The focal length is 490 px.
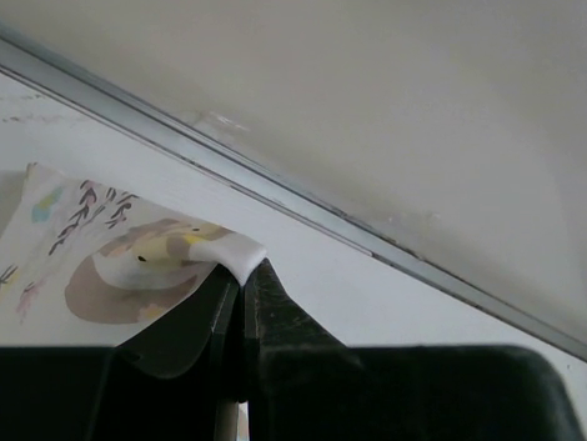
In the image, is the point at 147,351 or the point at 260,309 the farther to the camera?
the point at 260,309

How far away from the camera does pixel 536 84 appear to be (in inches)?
14.02

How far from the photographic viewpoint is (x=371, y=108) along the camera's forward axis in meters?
0.402

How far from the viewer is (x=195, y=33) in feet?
1.164

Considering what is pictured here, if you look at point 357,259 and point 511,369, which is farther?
point 357,259

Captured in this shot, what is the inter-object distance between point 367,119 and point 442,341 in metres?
0.301

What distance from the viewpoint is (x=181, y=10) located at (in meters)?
0.338

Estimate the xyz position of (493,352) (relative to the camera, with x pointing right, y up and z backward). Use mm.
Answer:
(14, -9, -36)

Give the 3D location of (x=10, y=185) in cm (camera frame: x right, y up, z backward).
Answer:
(-20.5, 2.5, -34.0)

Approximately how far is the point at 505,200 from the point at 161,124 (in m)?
0.340

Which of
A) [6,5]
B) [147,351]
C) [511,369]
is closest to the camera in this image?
[511,369]

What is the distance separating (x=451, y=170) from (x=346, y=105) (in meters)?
0.129

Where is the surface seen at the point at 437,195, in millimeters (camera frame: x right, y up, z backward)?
(145, 25, -503)

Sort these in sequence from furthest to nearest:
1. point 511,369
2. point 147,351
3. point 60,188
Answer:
1. point 60,188
2. point 147,351
3. point 511,369

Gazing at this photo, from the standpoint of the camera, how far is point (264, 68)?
377 mm

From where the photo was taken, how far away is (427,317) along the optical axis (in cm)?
57.9

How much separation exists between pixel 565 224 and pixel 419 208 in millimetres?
147

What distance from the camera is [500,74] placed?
352mm

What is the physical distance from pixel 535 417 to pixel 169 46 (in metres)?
0.384

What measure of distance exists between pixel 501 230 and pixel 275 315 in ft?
1.661

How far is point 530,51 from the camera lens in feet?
1.086

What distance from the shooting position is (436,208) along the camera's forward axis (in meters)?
0.526
